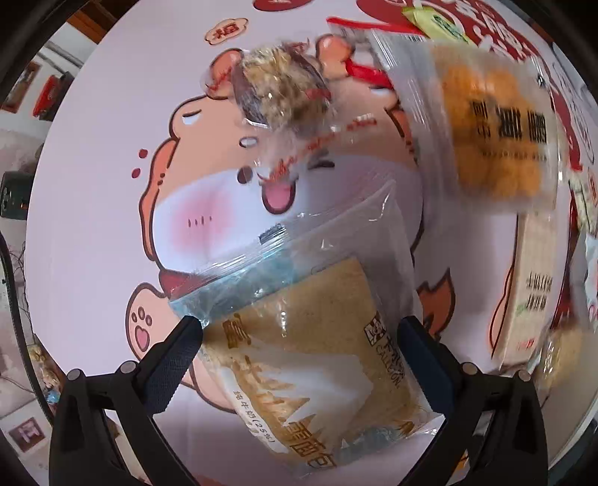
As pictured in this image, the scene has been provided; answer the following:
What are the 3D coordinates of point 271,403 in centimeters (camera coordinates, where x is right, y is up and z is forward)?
(-1.2, -7.0, 9.0)

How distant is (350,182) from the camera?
4.53 inches

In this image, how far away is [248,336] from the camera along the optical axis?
0.093 m

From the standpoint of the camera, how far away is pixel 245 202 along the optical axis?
0.393 ft

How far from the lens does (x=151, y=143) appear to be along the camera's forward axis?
12.2cm

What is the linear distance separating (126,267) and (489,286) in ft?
0.798

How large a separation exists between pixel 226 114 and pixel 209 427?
0.731ft

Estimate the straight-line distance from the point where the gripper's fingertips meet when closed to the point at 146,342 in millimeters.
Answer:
112

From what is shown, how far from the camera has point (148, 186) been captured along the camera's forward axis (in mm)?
124

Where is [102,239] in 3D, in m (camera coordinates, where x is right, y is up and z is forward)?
(-0.149, 0.011, 0.129)

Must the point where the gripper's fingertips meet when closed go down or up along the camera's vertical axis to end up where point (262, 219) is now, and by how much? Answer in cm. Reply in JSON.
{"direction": "up", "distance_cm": 5.3}

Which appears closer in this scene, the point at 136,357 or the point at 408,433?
the point at 408,433

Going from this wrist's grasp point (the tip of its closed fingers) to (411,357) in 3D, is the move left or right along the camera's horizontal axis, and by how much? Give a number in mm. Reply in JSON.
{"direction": "right", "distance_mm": 50}

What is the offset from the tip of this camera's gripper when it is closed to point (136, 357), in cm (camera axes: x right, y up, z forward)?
(-12.4, -4.6, 0.2)

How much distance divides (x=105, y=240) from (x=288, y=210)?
14.2cm

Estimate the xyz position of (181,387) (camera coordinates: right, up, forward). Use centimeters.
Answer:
(-8.4, -9.7, 13.1)

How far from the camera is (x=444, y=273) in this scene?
11.4 centimetres

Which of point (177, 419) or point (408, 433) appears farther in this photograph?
point (177, 419)

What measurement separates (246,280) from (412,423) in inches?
4.73

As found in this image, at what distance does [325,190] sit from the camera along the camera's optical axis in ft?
0.382

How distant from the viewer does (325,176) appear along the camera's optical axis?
4.56 inches

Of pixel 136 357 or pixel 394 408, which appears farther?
pixel 136 357

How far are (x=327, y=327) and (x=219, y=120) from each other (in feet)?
0.424

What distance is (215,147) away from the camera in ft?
0.391

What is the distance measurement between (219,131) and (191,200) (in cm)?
4.5
